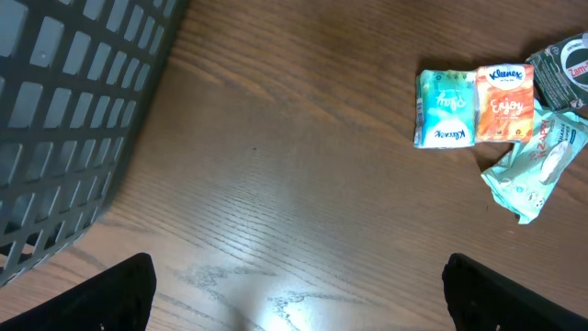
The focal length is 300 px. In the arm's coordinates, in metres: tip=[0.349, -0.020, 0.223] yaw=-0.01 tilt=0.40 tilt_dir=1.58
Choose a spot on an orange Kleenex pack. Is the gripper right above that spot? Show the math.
Orange Kleenex pack: at (505, 79)
Going straight down, the gripper lands at: (297, 184)
Gap right in the picture ≈ 0.197 m
Gap up in the picture ≈ 0.106 m
Picture right, in the arm's axes = (cos(yaw), sin(yaw)) = (cos(-0.01), sin(-0.01)) = (1.000, -0.010)
Picture up, in the arm's axes = (-sin(yaw), cos(yaw)) = (0.010, 1.000)
Move = gap right * picture right + gap up * picture up = 0.197 * (1.000, -0.010) + 0.106 * (0.010, 1.000) = (0.198, 0.104) m
New position = tip + move = (0.349, -0.020) + (0.198, 0.104) = (0.547, 0.084) m
Distance to move = sqrt(0.198^2 + 0.104^2) = 0.224 m
Lined up (within 0.02 m)? 0.224 >= 0.02, so no
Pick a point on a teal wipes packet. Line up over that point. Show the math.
Teal wipes packet: at (521, 179)
Going straight down, the gripper lands at: (297, 184)
Gap right in the picture ≈ 0.215 m
Gap up in the picture ≈ 0.011 m
Picture right, in the arm's axes = (cos(yaw), sin(yaw)) = (cos(-0.01), sin(-0.01)) = (1.000, -0.010)
Picture up, in the arm's axes = (-sin(yaw), cos(yaw)) = (0.010, 1.000)
Move = gap right * picture right + gap up * picture up = 0.215 * (1.000, -0.010) + 0.011 * (0.010, 1.000) = (0.215, 0.009) m
New position = tip + move = (0.349, -0.020) + (0.215, 0.009) = (0.564, -0.011) m
Distance to move = sqrt(0.215^2 + 0.009^2) = 0.215 m
Already lined up (within 0.02 m)? 0.215 >= 0.02, so no
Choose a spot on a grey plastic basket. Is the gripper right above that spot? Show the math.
Grey plastic basket: at (84, 47)
Going straight down, the gripper lands at: (297, 184)
Gap right in the picture ≈ -0.132 m
Gap up in the picture ≈ 0.101 m
Picture right, in the arm's axes = (cos(yaw), sin(yaw)) = (cos(-0.01), sin(-0.01)) = (1.000, -0.010)
Picture up, in the arm's axes = (-sin(yaw), cos(yaw)) = (0.010, 1.000)
Move = gap right * picture right + gap up * picture up = -0.132 * (1.000, -0.010) + 0.101 * (0.010, 1.000) = (-0.131, 0.102) m
New position = tip + move = (0.349, -0.020) + (-0.131, 0.102) = (0.218, 0.082) m
Distance to move = sqrt((-0.131)^2 + 0.102^2) = 0.166 m
Lined up (within 0.02 m)? 0.166 >= 0.02, so no
